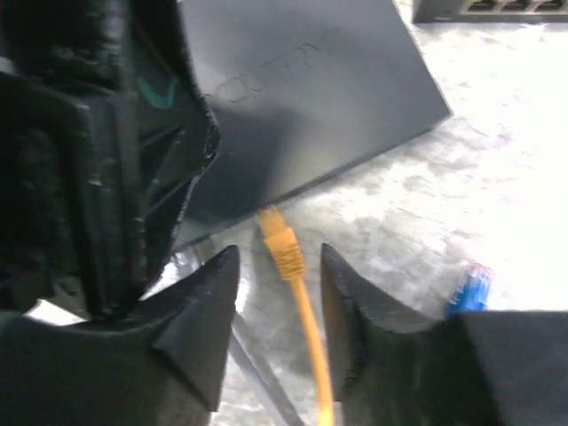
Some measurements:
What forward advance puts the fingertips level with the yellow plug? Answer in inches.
0.3

